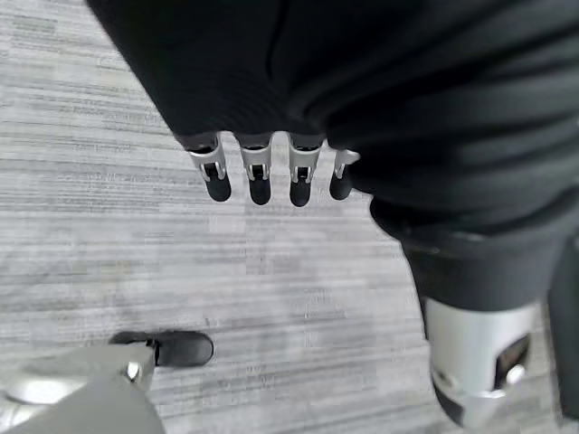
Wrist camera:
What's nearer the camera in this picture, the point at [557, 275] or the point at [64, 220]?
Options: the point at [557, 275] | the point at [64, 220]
the point at [64, 220]
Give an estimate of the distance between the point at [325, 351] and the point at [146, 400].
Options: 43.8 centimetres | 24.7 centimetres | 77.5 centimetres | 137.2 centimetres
43.8 centimetres
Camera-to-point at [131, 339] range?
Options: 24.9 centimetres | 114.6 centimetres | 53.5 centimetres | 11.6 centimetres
53.5 centimetres
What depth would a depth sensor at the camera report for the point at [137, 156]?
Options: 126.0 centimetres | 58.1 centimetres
58.1 centimetres
